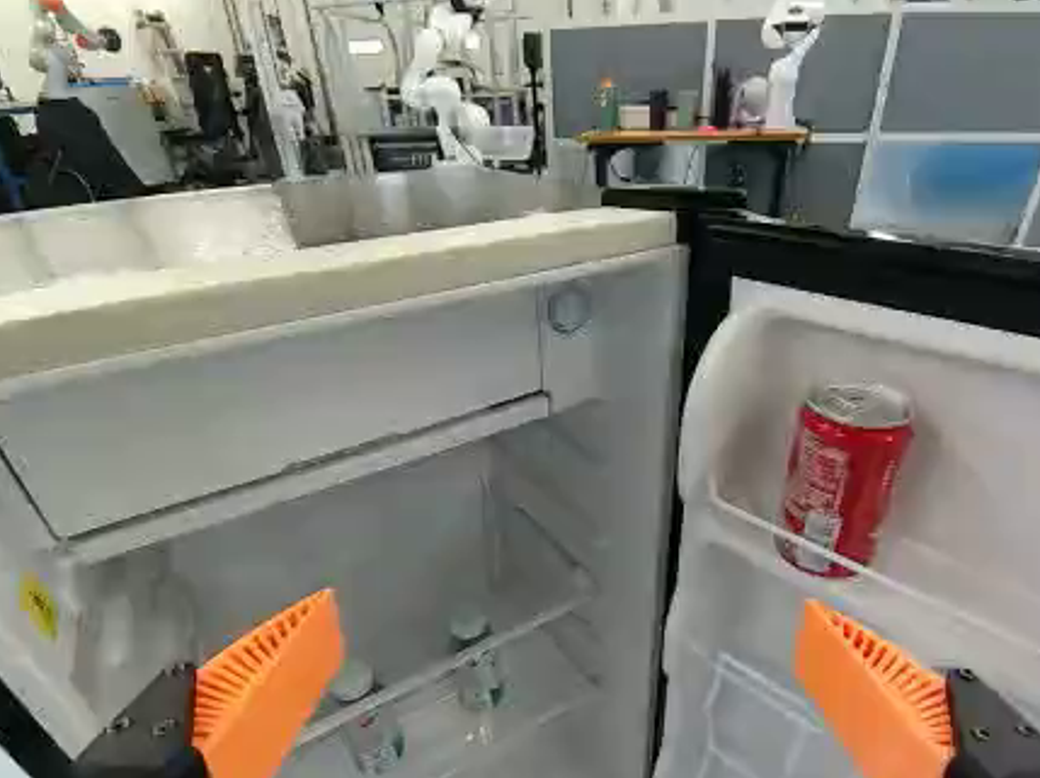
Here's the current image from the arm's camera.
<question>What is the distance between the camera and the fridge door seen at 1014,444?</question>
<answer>286mm</answer>
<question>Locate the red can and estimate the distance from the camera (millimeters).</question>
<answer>847,476, 298mm</answer>
